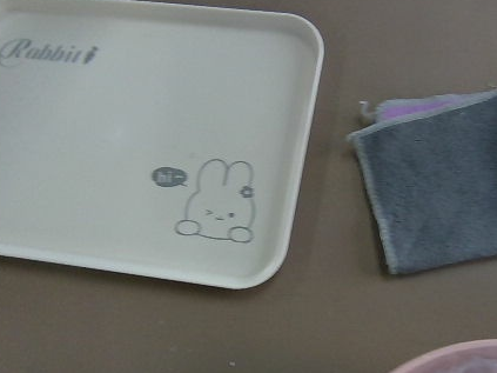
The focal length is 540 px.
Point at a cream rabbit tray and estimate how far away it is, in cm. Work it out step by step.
Position in the image: (126, 137)
Opposite edges: (105, 268), (143, 3)
Apparent size = sqrt((143 - 105)^2 + (268 - 3)^2) = 268 px
Actual size: about 22.8 cm
Distance from the camera = focal length * actual size / apparent size = 540 * 22.8 / 268 = 45.9 cm
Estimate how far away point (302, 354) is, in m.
0.40
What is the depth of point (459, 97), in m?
0.42
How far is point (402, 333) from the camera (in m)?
0.39
